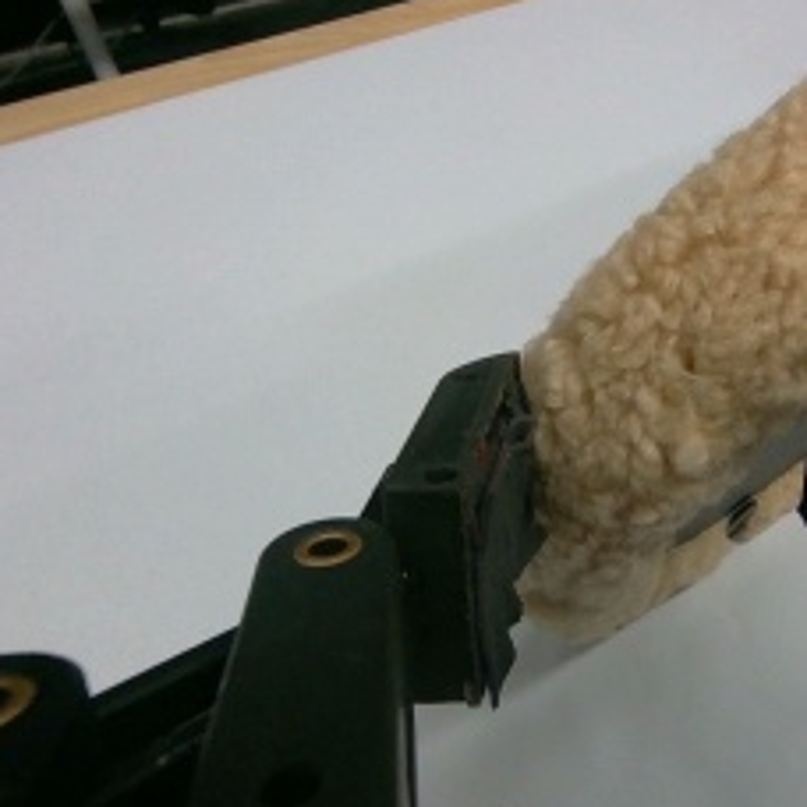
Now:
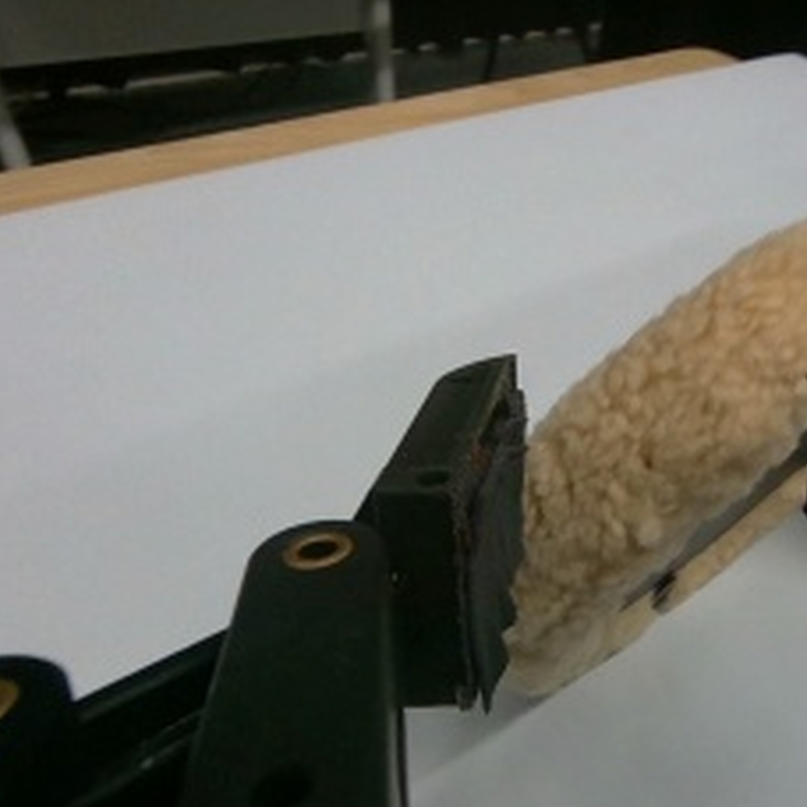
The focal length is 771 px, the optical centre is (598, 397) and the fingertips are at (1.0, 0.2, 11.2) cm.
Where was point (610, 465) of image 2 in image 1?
[639, 366]
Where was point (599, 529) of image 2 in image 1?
[627, 451]
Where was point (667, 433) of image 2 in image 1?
[713, 320]
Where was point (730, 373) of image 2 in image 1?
[804, 232]
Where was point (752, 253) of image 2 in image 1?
out of view
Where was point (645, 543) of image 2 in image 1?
[687, 469]
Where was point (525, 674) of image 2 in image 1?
[559, 624]
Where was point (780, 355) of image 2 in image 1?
out of view
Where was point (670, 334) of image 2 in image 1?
[719, 183]
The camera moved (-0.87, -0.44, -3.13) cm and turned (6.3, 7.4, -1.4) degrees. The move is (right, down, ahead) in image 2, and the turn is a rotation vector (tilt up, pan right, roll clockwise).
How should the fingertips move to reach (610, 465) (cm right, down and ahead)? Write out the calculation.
Same point in image 1: (639, 366)
Lens distortion: small
With the camera's turn undone = (639, 366) rotated by (-6.3, -7.4, 1.4) degrees = (539, 451)
Parallax in x = 539 - 610 = -71 px
Pixels from centre = 539 - 598 = -59 px
Depth = (focal length × move right - pixels from centre × move ahead) / parallax = (771 × (-0.87) - (-59) × (-3.13)) / (-71) = (-670.77 - 184.67) / (-71) = -855.44 / (-71) = 12.0 cm
Right of the camera = (x - centre x) × depth / focal length = (610 - 598) × 12.0 / 771 = 0.2 cm
Down from the camera = (y - centre y) × depth / focal length = (465 - 397) × 12.0 / 771 = 1.1 cm
Offset = (right, down, depth) - fingertips = (0.2, 1.1, 12.0) - (1.0, 0.2, 11.2) = (-0.8, 0.9, 0.8) cm
Would closing now pinch that exact spot? maybe
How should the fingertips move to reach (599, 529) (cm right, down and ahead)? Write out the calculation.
Same point in image 1: (627, 451)
Lens distortion: small
With the camera's turn undone = (627, 451) rotated by (-6.3, -7.4, 1.4) degrees = (524, 537)
Parallax in x = 524 - 599 = -75 px
Pixels from centre = 524 - 598 = -74 px
Depth = (focal length × move right - pixels from centre × move ahead) / parallax = (771 × (-0.87) - (-74) × (-3.13)) / (-75) = (-670.77 - 231.62) / (-75) = -902.39 / (-75) = 12.0 cm
Right of the camera = (x - centre x) × depth / focal length = (599 - 598) × 12.0 / 771 = 0.0 cm
Down from the camera = (y - centre y) × depth / focal length = (529 - 397) × 12.0 / 771 = 2.1 cm
Offset = (right, down, depth) - fingertips = (0.0, 2.1, 12.0) - (1.0, 0.2, 11.2) = (-1.0, 1.9, 0.8) cm
Would closing now pinch that exact spot? no
